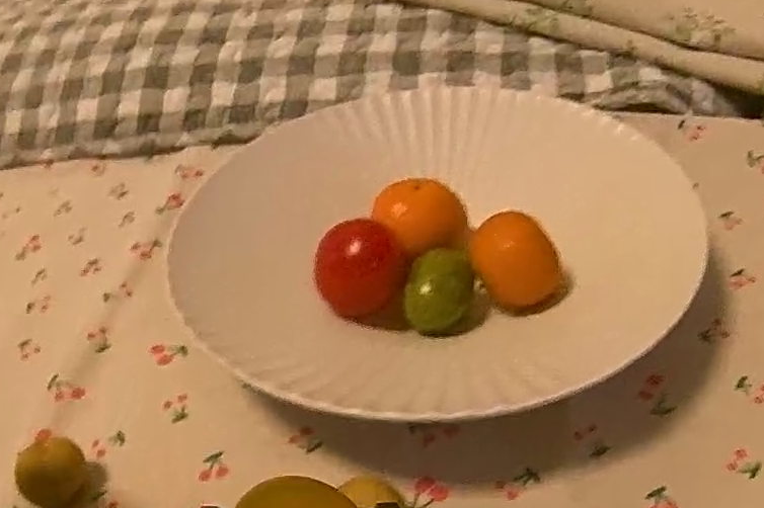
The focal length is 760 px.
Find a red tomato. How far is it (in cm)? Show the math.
Position in the image: (360, 267)
Opposite edges: (334, 313), (383, 224)
Apparent size = sqrt((383 - 334)^2 + (313 - 224)^2) = 102 px
Physical size ≈ 3.9 cm
Depth = focal length * physical size / apparent size = 760 * 3.9 / 102 = 29.1 cm
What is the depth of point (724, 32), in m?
0.35
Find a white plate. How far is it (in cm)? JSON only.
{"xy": [604, 169], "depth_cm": 30.8}
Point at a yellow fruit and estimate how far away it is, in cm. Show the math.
Position in the image: (50, 471)
Opposite edges: (35, 442), (67, 506)
Apparent size = sqrt((67 - 35)^2 + (506 - 442)^2) = 72 px
Physical size ≈ 2.6 cm
Depth = focal length * physical size / apparent size = 760 * 2.6 / 72 = 27.4 cm
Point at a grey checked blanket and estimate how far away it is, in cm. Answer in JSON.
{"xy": [119, 46], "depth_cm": 46.7}
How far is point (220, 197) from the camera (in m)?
0.34
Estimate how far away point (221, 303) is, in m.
0.29
